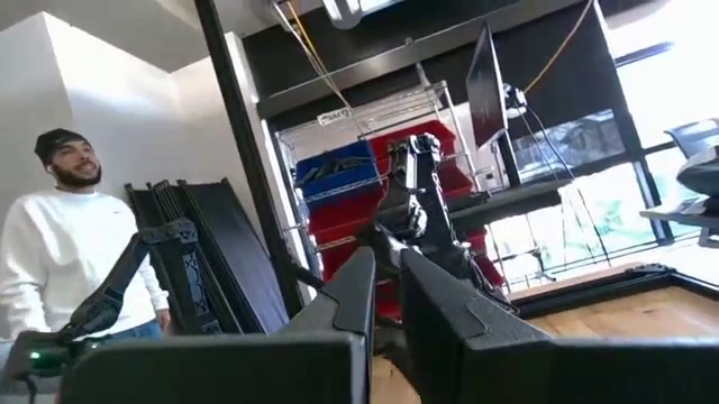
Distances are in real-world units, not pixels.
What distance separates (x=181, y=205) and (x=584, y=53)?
3.837 metres

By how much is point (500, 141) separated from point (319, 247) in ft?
4.732

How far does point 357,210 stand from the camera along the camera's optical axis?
2.569 metres

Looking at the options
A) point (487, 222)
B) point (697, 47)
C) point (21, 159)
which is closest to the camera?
point (487, 222)

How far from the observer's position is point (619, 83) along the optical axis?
3256mm

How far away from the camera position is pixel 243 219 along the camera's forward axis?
348.4 cm

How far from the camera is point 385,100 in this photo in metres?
3.473

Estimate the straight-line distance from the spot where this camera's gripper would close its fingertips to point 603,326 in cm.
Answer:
64.9

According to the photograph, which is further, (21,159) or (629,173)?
(629,173)

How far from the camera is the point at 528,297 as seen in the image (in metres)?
0.771

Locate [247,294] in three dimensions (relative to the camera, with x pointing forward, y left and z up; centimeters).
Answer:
(310.7, 95.5, -77.7)

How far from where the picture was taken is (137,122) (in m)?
3.100

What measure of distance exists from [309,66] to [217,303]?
2.415 metres

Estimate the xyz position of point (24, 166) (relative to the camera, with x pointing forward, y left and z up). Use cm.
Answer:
(265.2, 246.3, 27.2)

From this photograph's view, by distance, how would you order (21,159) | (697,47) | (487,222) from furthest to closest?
(697,47) > (21,159) > (487,222)

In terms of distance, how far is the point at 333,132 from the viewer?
127.41 inches

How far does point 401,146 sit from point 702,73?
3.928 meters

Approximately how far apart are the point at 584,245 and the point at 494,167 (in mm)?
1205

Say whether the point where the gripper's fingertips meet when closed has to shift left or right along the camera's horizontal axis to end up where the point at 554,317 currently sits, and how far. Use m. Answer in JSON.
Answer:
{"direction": "right", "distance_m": 0.357}

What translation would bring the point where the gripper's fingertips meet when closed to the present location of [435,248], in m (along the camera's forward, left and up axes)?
(0.615, -0.140, -0.071)

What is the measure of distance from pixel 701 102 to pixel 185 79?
4.687 metres

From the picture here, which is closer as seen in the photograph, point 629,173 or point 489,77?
point 489,77

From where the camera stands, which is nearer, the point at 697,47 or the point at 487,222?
the point at 487,222

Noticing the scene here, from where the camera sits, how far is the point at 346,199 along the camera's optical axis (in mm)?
2579

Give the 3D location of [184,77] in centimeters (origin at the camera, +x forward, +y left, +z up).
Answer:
(354.2, 170.8, 123.0)

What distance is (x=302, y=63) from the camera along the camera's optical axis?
146.00 inches

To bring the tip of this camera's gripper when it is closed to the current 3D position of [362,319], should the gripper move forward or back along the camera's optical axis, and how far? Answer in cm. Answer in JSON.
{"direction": "back", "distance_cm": 4.1}
